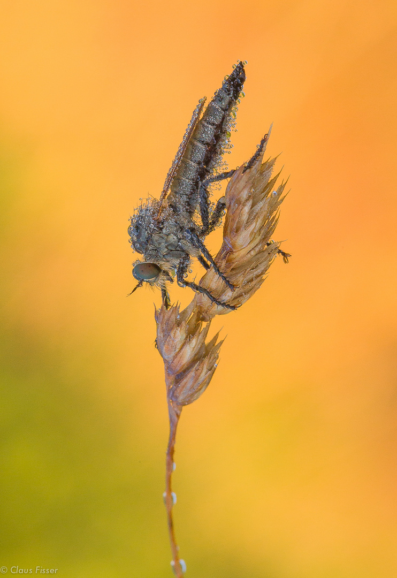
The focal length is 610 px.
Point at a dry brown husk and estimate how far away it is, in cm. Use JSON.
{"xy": [236, 267], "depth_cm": 3.9}
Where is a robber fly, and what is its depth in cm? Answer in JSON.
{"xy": [189, 198], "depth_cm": 4.7}
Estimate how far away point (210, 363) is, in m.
0.037
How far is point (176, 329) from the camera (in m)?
0.038
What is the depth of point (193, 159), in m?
0.047
